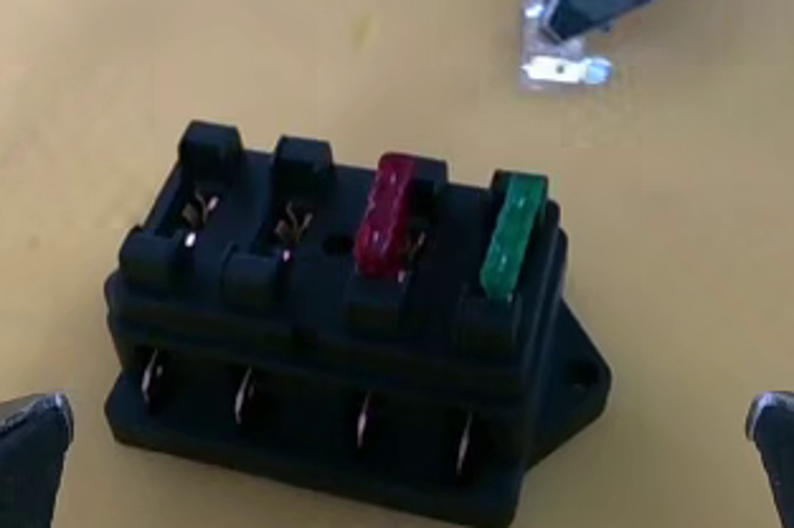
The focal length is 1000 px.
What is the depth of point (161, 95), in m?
0.216
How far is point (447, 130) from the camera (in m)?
0.204
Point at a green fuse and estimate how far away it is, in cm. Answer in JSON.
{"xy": [528, 191], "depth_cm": 13.6}
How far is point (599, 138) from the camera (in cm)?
20.2
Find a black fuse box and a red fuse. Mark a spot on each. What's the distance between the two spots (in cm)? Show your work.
Black fuse box: at (331, 326), depth ≈ 13.6 cm
Red fuse: at (381, 234), depth ≈ 13.4 cm
Gap in the image plane ≈ 1.4 cm
Depth gap = 13.6 - 13.4 = 0.2 cm
Total distance = √(gap in the image plane² + depth gap²) = √(1.4² + 0.2²) = 1.4 cm
